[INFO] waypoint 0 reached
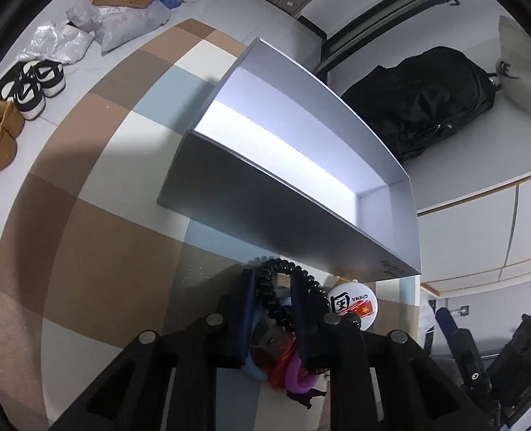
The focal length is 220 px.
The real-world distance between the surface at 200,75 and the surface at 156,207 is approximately 0.116 m.
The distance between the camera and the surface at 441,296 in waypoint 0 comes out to 1.256 m.
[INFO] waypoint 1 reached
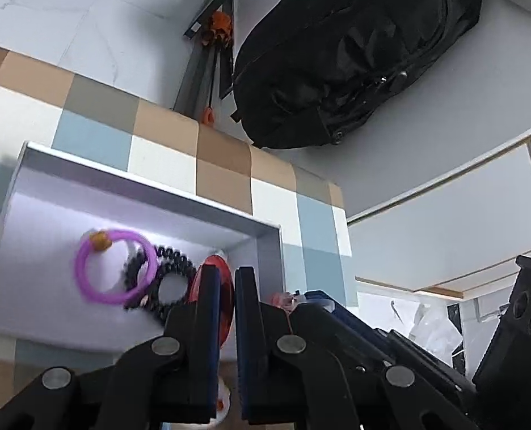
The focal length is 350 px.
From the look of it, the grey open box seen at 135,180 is 0.184 m from the camera.
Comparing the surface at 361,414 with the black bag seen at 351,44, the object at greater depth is the black bag seen at 351,44.
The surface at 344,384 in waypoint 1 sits 0.070 m from the camera.
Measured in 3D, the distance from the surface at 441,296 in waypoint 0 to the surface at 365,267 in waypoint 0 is 1.837 m.
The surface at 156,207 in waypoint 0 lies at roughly 0.106 m from the camera.
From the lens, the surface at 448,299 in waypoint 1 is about 1.521 m away.
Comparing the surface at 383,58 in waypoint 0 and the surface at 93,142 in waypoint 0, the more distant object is the surface at 383,58 in waypoint 0.
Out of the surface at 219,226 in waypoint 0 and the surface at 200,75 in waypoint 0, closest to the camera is the surface at 219,226 in waypoint 0.
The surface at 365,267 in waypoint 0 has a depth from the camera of 0.138 m.
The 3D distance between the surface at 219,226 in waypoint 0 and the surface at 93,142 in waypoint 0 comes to 0.090 m.
